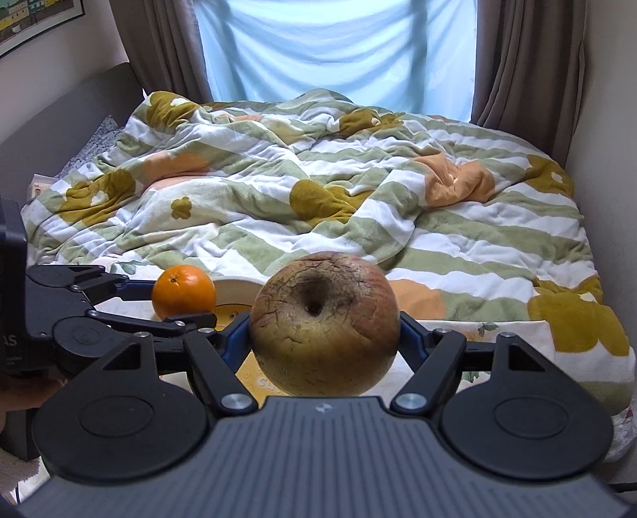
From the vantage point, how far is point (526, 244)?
547mm

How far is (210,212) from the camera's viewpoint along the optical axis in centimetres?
69.6

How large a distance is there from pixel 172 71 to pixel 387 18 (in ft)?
3.410

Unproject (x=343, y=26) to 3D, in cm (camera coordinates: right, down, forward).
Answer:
(9.4, -94.8, 103.0)

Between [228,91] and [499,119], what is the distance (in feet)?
4.374

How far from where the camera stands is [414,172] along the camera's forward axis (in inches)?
26.49

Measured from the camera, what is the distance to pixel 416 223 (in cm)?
64.7

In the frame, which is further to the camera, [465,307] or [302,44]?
[302,44]

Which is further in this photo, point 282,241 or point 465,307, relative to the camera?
point 282,241

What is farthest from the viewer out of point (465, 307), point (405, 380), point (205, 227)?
point (205, 227)

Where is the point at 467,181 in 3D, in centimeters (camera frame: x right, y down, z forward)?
(36.5, -16.0, 67.5)

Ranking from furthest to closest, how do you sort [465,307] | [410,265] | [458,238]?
[458,238], [410,265], [465,307]

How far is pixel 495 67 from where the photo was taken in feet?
2.795

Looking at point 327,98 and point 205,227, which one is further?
point 327,98

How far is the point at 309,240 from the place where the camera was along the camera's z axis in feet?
1.819

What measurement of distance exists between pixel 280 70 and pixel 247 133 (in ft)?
2.161

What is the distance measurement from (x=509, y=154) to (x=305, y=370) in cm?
96.7

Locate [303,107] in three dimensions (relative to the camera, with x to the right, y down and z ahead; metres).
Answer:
(-0.072, -0.521, 1.041)

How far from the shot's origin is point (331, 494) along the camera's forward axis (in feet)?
0.110

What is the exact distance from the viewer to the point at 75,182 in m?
0.782

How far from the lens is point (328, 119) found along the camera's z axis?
95.4 centimetres

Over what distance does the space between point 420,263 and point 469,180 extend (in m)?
0.294
